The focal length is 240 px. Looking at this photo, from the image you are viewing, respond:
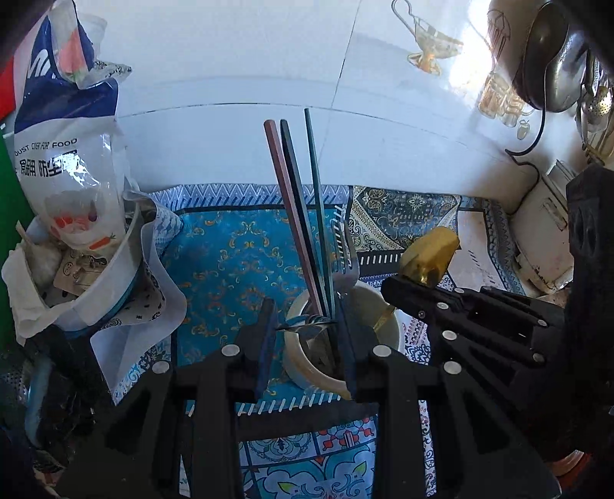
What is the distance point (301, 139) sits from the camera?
0.252 meters

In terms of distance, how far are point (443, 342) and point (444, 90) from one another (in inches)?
11.72

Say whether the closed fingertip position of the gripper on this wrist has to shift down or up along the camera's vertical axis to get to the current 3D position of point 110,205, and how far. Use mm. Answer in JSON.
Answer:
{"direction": "up", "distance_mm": 68}

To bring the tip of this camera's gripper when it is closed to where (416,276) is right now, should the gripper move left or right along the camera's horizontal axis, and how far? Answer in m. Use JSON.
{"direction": "right", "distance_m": 0.069}

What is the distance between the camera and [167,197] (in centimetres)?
23.7

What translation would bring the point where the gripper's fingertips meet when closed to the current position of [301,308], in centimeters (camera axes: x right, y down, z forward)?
(-0.4, 0.9, 3.5)

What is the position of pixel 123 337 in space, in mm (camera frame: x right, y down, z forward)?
(-174, 85, 161)

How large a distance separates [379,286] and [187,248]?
258mm

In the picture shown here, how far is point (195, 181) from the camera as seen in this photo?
26.3cm

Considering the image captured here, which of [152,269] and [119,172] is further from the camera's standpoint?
[152,269]

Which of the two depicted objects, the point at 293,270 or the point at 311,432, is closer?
the point at 311,432

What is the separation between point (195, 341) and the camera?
0.214m

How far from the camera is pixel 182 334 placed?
0.214m

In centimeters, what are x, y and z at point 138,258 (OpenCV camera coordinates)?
(-16.0, 1.0, 18.2)

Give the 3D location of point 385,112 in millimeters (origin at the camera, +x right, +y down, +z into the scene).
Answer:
(92, -160, 237)

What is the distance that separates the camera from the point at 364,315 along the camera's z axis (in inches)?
7.31

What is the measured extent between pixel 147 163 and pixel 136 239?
0.370 ft

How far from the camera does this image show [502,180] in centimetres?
36.5

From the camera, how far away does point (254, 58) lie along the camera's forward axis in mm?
165

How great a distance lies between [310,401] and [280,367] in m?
0.047

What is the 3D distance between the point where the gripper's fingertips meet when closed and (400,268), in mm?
68

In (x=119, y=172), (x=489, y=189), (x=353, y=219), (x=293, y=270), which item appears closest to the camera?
(x=119, y=172)

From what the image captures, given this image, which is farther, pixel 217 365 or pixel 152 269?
pixel 152 269

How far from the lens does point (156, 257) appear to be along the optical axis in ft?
0.566

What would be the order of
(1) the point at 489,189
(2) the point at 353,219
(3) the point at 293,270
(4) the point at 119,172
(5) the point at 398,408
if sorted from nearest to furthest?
(5) the point at 398,408
(4) the point at 119,172
(3) the point at 293,270
(2) the point at 353,219
(1) the point at 489,189

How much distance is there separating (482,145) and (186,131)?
0.435 metres

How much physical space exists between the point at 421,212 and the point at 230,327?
33.7cm
